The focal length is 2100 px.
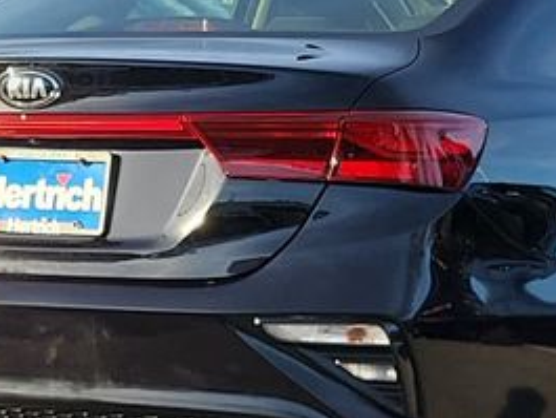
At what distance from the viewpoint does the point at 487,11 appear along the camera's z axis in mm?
4528

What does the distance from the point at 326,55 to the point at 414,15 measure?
13.2 inches

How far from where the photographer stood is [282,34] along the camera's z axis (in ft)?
15.0

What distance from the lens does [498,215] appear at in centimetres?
414

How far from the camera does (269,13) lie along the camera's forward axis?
480 centimetres

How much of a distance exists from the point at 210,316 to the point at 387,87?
0.56m

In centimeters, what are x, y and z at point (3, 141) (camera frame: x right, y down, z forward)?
(-56, -14, 430)

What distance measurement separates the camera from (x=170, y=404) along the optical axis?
411 centimetres

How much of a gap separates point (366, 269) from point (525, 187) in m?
0.42

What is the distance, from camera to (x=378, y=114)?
407 cm

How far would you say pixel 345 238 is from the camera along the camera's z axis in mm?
4021

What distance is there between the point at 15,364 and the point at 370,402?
728mm

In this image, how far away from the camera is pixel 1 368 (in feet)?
13.9

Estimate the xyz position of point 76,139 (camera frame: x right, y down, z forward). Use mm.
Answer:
(-399, -137, 4205)

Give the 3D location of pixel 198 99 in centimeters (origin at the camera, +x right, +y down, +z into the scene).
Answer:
(-16, -21, 414)

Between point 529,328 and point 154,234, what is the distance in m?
0.77

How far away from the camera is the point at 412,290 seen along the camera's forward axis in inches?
158

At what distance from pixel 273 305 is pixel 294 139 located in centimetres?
32
